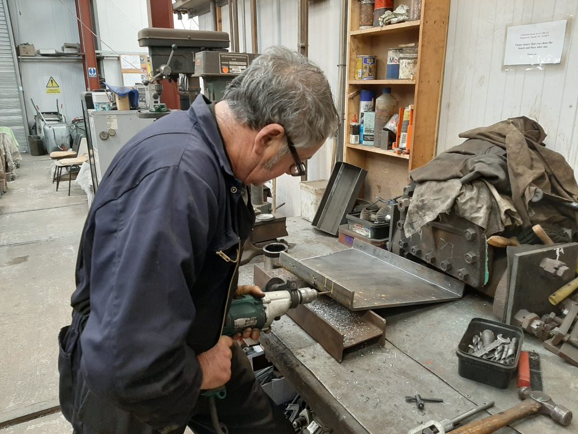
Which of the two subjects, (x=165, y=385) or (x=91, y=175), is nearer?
(x=165, y=385)

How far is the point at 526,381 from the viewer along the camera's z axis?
1003 millimetres

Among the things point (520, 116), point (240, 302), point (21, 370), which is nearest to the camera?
point (240, 302)

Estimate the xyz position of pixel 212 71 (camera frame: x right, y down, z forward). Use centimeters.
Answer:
(-41, -78, 223)

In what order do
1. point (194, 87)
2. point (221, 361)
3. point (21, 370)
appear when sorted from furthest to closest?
point (194, 87)
point (21, 370)
point (221, 361)

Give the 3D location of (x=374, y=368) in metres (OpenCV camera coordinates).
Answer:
(0.23, 0.40, 1.09)

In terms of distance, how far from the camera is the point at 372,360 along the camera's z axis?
1123 millimetres

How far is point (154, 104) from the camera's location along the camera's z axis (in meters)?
2.90

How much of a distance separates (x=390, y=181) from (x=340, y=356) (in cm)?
142

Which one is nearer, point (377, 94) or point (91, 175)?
point (377, 94)

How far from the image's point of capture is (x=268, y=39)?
366cm

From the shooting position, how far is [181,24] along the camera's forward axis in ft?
18.3

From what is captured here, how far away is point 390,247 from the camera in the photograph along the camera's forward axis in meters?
1.70

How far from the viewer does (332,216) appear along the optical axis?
7.25 feet

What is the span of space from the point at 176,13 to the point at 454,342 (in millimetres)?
5207

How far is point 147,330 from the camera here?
68cm

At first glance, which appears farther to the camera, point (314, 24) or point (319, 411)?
point (314, 24)

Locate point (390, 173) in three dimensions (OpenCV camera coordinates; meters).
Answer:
(0.57, -0.25, 2.32)

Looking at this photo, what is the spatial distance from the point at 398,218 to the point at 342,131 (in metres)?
1.13

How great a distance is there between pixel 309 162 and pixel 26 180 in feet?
17.1

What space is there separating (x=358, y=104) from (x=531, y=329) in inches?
60.8

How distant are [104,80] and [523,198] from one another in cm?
884

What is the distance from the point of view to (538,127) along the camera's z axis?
1.53 metres
